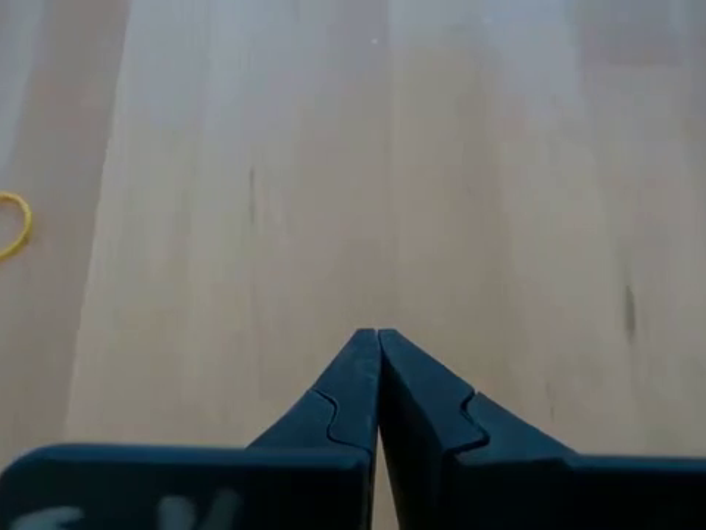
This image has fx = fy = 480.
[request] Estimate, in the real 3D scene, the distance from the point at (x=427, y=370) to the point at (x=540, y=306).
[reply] 14.0 cm
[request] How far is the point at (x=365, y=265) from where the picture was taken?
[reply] 21.1 cm
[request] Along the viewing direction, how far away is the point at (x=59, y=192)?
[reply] 21.8 cm
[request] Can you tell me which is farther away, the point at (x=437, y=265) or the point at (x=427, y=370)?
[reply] the point at (x=437, y=265)
